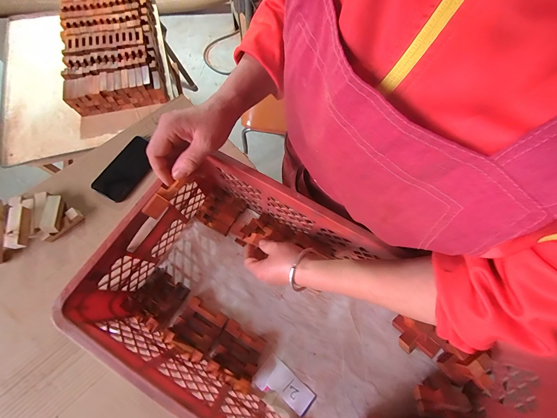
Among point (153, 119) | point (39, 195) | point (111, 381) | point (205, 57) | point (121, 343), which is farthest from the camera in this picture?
point (205, 57)

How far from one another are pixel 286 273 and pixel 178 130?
241 mm

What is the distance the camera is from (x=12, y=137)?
82.7 cm

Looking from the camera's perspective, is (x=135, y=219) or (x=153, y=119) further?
(x=153, y=119)

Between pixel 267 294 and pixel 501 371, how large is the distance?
411 millimetres

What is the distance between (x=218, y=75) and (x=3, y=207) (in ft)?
5.001

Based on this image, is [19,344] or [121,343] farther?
[19,344]

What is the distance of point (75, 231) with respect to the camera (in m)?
0.542

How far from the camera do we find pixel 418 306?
283 mm

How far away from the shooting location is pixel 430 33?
15.8 cm

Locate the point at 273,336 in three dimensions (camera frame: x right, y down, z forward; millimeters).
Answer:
(-9, 242, 478)

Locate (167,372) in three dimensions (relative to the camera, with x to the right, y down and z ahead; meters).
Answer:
(-0.157, 0.232, 0.359)

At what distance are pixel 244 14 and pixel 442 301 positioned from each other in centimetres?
165.0

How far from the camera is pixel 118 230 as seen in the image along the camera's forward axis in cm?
37.0

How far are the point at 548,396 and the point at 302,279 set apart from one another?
369 millimetres

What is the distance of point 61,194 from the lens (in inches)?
21.95

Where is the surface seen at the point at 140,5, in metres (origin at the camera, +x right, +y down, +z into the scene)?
(-0.541, -0.799, 0.993)

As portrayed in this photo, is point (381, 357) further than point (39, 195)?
No

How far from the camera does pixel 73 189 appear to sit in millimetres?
570

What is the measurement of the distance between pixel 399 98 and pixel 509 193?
0.313ft

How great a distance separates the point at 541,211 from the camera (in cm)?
14.7

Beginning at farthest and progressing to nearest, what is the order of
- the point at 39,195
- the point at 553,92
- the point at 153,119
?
the point at 153,119, the point at 39,195, the point at 553,92

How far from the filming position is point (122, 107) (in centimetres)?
89.2
